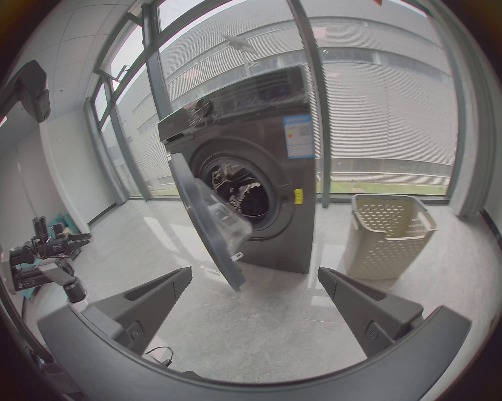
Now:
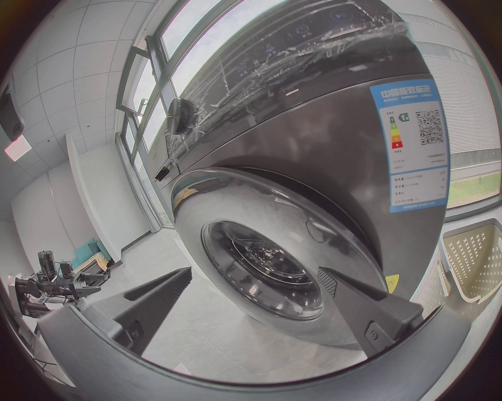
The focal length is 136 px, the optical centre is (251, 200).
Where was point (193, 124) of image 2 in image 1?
[213, 115]
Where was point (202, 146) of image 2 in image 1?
[216, 126]
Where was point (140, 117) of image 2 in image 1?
[117, 82]
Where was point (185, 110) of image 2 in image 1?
[210, 106]
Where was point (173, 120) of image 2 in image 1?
[200, 109]
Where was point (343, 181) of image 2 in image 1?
[272, 146]
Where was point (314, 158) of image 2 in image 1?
[263, 138]
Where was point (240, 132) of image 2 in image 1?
[237, 124]
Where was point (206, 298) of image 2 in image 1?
[183, 249]
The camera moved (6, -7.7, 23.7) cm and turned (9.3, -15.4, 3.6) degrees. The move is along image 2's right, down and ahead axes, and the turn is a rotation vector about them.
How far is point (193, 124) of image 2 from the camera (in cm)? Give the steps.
Same point in image 1: (213, 115)
Lens distortion: too large to triangulate
Depth by eye ≈ 16.5 cm
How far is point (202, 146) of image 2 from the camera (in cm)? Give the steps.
Same point in image 1: (216, 126)
Lens distortion: too large to triangulate
Depth by eye ≈ 18.0 cm
